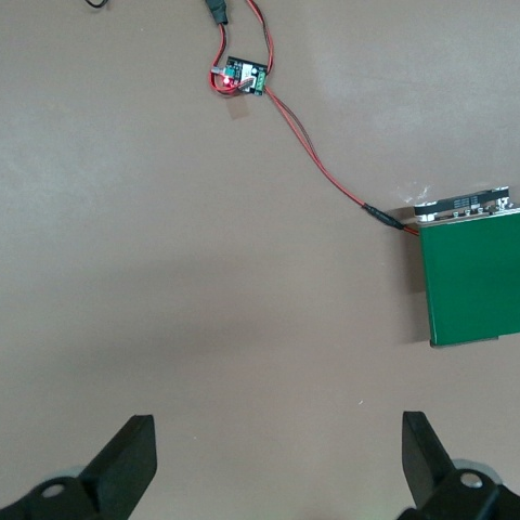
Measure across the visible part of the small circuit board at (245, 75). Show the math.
Real size ≈ 5.2 cm
Endpoints: (223, 70), (265, 81)
Size in the image = √((265 - 223)² + (81 - 70)²) = 43 px
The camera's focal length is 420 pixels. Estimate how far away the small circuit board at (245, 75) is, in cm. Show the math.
Distance = focal length × real size / size in the image = 420 × 5.2 / 43 = 50.8 cm
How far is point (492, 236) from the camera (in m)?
0.49
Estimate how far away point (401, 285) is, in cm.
57.0
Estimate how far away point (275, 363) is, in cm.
59.2
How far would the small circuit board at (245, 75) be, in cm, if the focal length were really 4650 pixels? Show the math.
Distance = focal length × real size / size in the image = 4650 × 5.2 / 43 = 562.3 cm
